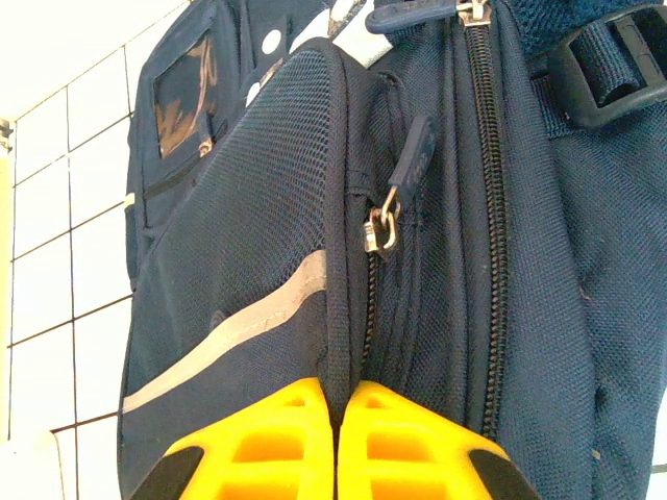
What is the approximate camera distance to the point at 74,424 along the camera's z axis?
37.8cm

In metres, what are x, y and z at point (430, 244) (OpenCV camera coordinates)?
(0.025, -0.002, 0.104)

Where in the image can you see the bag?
[240, 229]

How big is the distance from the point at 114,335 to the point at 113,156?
7.55 inches

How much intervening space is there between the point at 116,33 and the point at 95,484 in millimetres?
479

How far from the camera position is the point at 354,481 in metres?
0.06

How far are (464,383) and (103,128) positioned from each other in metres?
0.49

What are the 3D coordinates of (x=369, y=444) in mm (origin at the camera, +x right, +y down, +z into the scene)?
(6, 32, 68)

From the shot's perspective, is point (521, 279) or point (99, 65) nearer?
point (521, 279)

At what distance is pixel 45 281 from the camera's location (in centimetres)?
44.2

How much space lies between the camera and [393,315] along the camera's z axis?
9.9cm

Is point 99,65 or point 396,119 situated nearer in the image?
point 396,119

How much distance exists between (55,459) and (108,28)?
1.534ft

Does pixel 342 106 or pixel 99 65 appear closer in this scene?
pixel 342 106

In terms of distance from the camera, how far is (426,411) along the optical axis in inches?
2.99

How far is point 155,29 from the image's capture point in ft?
1.49

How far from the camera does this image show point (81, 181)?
45.2cm

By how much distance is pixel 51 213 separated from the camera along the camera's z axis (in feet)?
1.52
